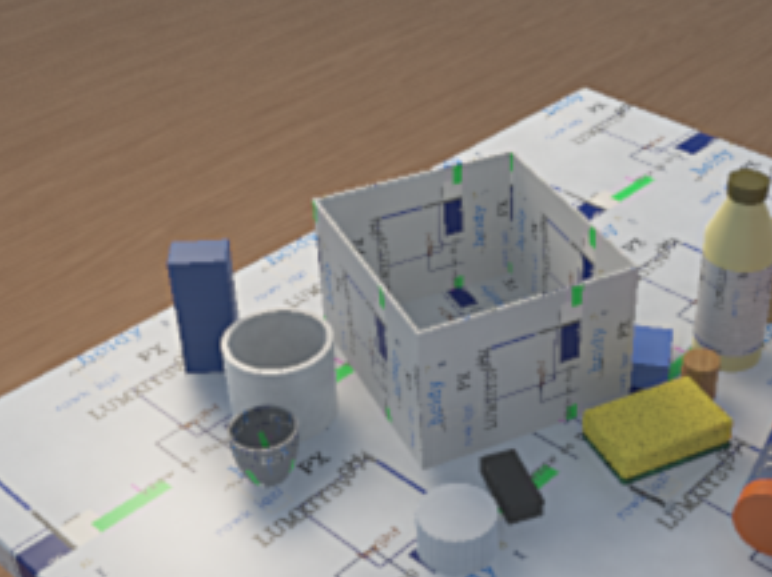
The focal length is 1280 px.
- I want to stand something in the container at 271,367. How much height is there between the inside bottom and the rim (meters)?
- roughly 0.06m
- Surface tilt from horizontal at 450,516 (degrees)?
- roughly 0 deg
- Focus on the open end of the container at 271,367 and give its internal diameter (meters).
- roughly 0.07m
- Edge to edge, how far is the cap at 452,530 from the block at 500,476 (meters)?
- roughly 0.01m
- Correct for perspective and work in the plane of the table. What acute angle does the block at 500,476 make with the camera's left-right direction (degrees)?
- roughly 73 deg
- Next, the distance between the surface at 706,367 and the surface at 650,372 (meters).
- roughly 0.04m
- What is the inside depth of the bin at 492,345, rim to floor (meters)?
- roughly 0.12m
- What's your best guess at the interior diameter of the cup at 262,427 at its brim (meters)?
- roughly 0.04m
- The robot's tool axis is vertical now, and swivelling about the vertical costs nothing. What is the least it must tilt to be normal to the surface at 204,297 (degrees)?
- roughly 90 deg
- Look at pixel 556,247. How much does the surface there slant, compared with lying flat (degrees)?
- roughly 90 deg
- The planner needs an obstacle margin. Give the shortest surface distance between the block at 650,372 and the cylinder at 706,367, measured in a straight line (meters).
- roughly 0.01m
